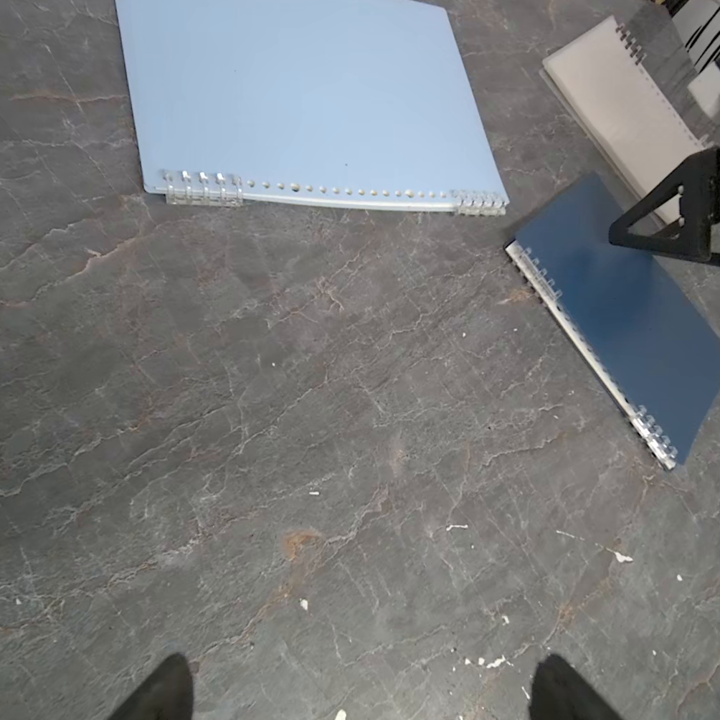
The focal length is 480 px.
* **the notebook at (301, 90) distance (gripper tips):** 347mm.
